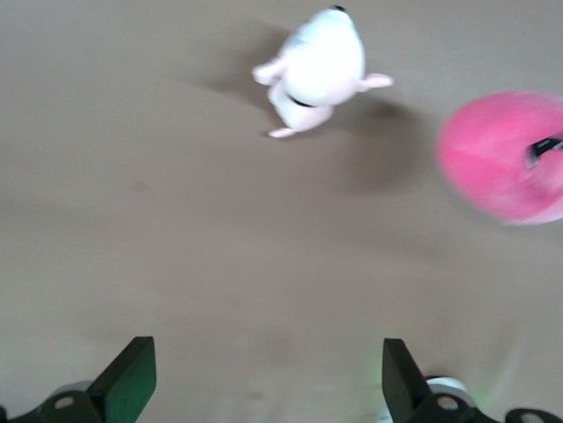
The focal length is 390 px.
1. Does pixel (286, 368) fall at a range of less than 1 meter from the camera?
Yes
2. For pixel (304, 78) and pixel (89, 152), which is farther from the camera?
Pixel (89, 152)
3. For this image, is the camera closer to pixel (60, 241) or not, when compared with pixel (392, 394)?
No
